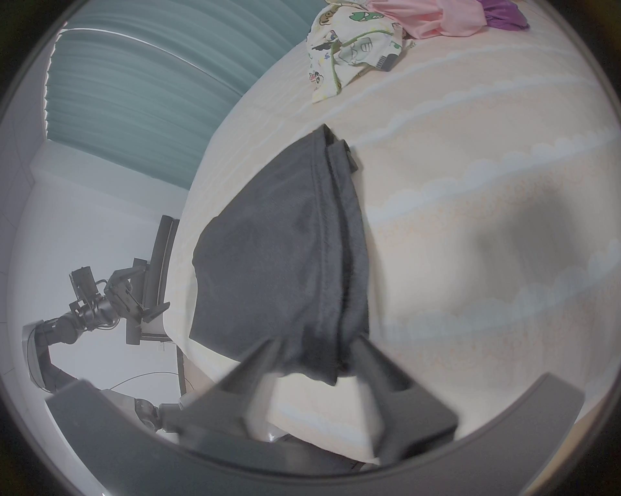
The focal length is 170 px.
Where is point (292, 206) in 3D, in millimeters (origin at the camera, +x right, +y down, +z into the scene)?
(-17, -41, 161)

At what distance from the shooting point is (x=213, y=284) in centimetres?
24.8

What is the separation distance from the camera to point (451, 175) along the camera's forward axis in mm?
81

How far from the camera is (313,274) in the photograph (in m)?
0.133

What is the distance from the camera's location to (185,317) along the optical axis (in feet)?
1.166

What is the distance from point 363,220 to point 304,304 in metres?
0.080

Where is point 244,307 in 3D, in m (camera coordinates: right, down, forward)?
(-0.077, 0.069, 0.183)

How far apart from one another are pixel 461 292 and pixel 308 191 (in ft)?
0.452

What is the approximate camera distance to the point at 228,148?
457 millimetres

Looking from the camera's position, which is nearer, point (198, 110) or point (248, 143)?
point (248, 143)

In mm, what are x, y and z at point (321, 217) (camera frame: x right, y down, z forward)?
(10, -25, 133)

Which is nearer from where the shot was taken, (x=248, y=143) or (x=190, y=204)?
(x=248, y=143)

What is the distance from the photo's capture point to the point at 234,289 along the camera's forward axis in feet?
0.665

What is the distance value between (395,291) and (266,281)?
12.1cm

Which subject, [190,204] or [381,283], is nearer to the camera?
[381,283]

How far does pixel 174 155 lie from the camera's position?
58.45 inches

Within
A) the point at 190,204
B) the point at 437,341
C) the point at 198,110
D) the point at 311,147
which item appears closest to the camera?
the point at 437,341

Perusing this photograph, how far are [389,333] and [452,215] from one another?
7.8cm

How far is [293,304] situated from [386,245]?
8.8 centimetres

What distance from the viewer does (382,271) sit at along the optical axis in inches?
3.89

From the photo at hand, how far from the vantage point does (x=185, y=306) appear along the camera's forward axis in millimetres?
371

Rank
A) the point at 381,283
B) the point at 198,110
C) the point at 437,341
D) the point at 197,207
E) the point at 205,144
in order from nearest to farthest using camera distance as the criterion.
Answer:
the point at 437,341 < the point at 381,283 < the point at 197,207 < the point at 198,110 < the point at 205,144

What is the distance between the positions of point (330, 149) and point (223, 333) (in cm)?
26.0
